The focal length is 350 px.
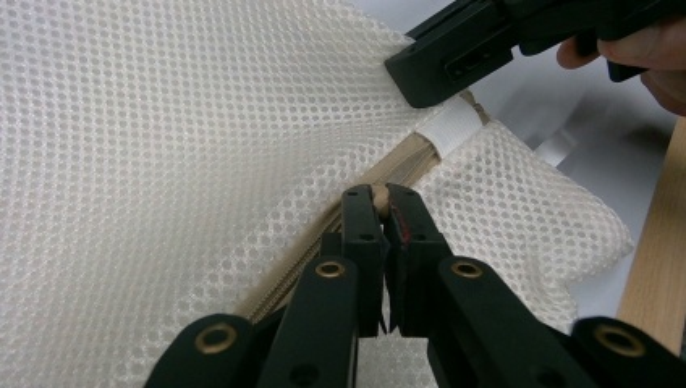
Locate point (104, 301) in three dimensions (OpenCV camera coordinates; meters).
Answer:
(-0.064, 0.029, 0.094)

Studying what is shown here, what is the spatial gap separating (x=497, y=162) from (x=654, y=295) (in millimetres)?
98

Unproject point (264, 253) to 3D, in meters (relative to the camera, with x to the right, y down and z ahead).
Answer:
(-0.021, 0.017, 0.097)

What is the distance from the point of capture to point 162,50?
124mm

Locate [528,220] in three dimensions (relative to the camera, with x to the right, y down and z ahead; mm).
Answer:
(67, 10, 125)

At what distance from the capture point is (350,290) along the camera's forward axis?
0.064 meters

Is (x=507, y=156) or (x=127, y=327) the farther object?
(x=507, y=156)

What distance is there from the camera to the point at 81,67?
4.64 inches

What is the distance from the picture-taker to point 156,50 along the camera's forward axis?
12.4 cm

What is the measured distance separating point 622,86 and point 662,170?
0.064 m

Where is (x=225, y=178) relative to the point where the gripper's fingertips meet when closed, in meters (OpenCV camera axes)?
(-0.050, -0.012, 0.007)

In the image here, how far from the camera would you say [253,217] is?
101 mm

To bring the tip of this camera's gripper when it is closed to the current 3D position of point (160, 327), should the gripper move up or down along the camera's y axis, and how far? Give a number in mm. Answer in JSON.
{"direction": "down", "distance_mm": 27}

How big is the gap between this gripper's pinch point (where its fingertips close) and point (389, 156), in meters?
0.024

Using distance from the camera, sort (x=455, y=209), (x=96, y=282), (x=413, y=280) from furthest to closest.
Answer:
(x=455, y=209), (x=96, y=282), (x=413, y=280)

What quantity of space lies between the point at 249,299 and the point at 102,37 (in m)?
0.102

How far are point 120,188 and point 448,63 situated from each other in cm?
11.9

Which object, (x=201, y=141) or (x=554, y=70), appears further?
(x=554, y=70)

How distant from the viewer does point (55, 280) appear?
9.6 cm

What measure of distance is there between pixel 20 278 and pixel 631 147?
0.914ft

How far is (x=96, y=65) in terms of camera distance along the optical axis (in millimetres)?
119

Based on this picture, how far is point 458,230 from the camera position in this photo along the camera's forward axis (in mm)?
120

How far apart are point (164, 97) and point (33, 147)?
0.139ft

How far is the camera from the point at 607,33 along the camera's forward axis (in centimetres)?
10.3

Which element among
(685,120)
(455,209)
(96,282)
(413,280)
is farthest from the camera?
(685,120)

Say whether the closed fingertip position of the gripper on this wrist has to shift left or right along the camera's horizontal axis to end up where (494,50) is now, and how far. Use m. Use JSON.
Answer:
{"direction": "right", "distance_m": 0.042}
